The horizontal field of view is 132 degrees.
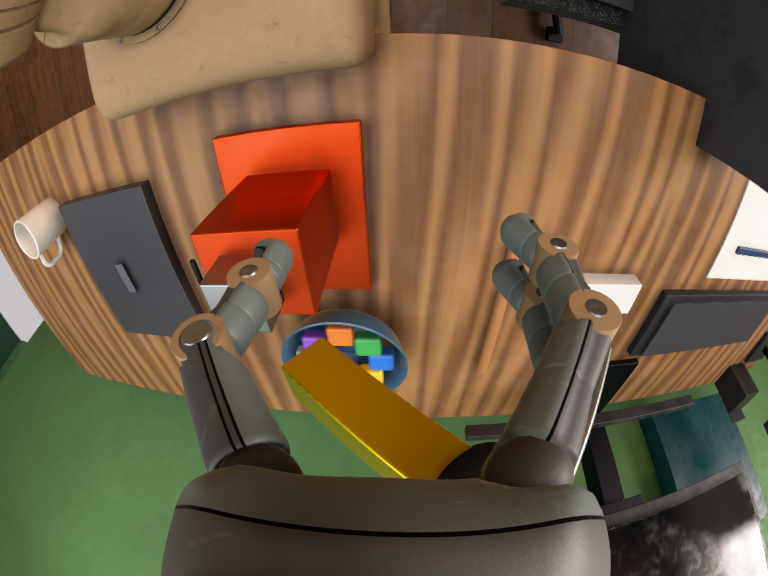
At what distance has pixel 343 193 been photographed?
0.356 metres

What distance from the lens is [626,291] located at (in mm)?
409

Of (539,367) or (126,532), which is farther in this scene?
(126,532)

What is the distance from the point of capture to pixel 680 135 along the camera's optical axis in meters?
0.275

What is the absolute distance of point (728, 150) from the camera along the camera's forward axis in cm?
21.9

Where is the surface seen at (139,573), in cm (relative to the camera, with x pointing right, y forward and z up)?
(-66.0, 48.3, -77.1)

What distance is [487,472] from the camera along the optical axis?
4.8cm

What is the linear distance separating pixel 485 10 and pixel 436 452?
113.8cm

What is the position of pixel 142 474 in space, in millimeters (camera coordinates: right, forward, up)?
(-742, 722, -573)

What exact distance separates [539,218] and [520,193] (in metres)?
0.045

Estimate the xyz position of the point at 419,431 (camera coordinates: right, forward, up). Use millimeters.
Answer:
(17, 146, -67)

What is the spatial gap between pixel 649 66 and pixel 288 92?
0.540 meters

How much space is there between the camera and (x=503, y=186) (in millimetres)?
357

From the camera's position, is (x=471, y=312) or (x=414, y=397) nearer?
(x=471, y=312)

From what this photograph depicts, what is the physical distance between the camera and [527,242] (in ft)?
0.316

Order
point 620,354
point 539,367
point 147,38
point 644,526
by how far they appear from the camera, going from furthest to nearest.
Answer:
1. point 620,354
2. point 644,526
3. point 147,38
4. point 539,367

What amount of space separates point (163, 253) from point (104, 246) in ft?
0.443

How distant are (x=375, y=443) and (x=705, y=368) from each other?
1.007m

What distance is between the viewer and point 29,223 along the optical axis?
0.314 m

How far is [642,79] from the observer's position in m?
0.245

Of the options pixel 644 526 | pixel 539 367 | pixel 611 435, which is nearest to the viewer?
pixel 539 367

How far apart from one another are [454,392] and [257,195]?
1.704ft

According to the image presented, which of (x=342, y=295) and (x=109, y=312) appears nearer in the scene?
(x=342, y=295)
